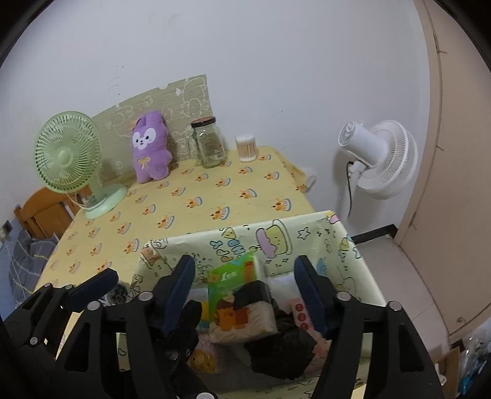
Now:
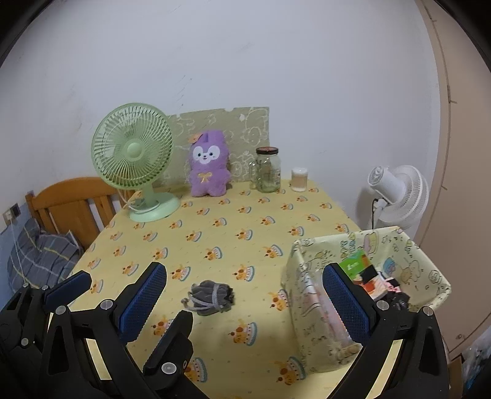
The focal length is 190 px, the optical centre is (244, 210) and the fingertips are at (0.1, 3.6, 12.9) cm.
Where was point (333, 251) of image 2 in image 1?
[204, 254]
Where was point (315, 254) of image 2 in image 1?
[180, 257]
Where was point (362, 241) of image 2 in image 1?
[253, 238]
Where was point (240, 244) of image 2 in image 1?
[157, 234]
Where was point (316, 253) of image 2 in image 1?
[180, 256]
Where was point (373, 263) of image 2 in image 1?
[286, 268]
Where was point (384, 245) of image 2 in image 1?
[306, 241]
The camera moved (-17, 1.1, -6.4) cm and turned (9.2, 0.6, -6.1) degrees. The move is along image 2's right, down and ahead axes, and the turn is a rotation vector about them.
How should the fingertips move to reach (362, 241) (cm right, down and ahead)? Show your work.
In image 1: (253, 238)
Lens distortion: too large to triangulate
Depth ≈ 23.5 cm
Right of the camera ≈ 17.2 cm
Down from the camera ≈ 4.4 cm
From the fingertips = (right, down, depth) − fingertips = (17.2, 4.4, 23.5) − (0.1, 3.6, 12.9) = (17.1, 0.8, 10.6) cm
Would closing now pinch that exact spot? no
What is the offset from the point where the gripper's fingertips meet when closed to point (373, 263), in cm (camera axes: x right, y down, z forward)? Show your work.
In image 1: (286, 268)
Lens distortion: too large to triangulate
Depth ≈ 25.3 cm
Right of the camera ≈ 21.6 cm
Down from the camera ≈ 8.8 cm
From the fingertips = (right, down, depth) − fingertips = (21.6, 8.8, 25.3) − (0.1, 3.6, 12.9) = (21.5, 5.2, 12.4) cm
Would closing now pinch that exact spot? no
